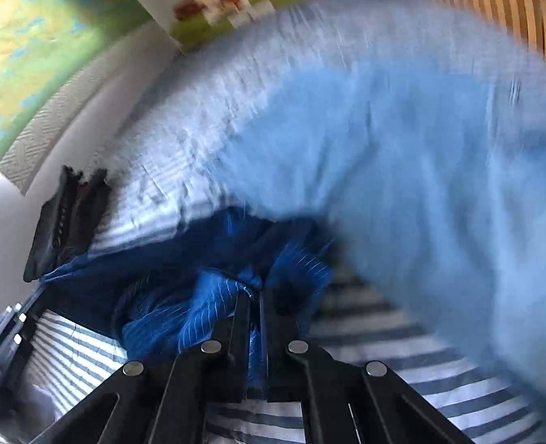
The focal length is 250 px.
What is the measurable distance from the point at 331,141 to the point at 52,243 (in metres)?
0.545

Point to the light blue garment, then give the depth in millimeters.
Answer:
[415,162], 200 millimeters

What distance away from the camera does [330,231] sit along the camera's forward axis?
20.9 cm

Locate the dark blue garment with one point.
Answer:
(212,296)

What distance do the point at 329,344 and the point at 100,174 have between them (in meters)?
0.644

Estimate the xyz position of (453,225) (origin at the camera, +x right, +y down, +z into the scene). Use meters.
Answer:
(0.142, 0.001, 0.158)

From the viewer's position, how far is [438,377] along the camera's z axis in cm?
11.4

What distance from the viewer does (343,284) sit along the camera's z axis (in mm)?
182

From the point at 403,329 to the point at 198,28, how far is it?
1463 mm

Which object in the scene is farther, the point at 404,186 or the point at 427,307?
the point at 404,186

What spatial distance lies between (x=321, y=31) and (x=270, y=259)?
1.841ft

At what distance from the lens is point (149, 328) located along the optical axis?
17.1 cm

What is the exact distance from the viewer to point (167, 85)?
33.64 inches

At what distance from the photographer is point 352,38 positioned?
0.377 m

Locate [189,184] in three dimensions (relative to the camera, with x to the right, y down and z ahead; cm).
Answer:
(-12.3, -5.6, 35.0)

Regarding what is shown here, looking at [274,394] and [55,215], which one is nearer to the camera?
[274,394]

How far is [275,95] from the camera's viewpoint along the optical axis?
352 mm

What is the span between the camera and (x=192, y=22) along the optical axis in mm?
945

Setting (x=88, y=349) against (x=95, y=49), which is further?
(x=95, y=49)
